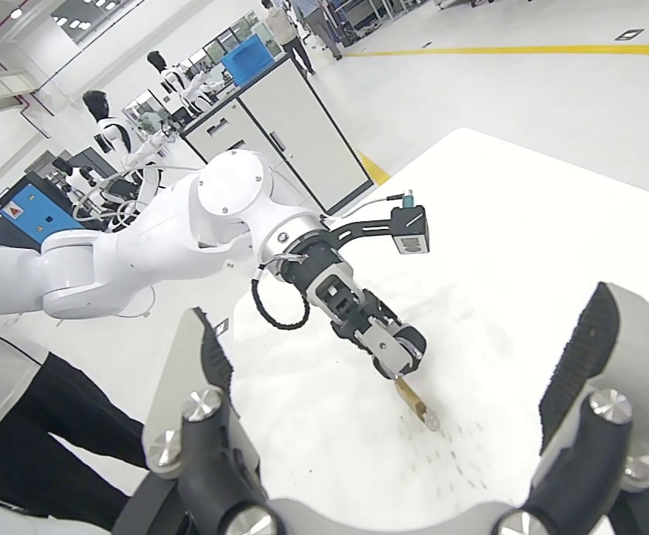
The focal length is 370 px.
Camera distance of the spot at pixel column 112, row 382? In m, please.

Roughly 2.932 meters.

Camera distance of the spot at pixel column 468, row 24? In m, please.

Roughly 4.314 meters.

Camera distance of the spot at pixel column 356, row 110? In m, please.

Roughly 4.315 meters.

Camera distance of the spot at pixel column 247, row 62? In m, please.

Roughly 2.488 meters.

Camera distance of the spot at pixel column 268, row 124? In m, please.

Roughly 2.325 meters.

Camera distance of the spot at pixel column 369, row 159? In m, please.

Roughly 3.115 meters.

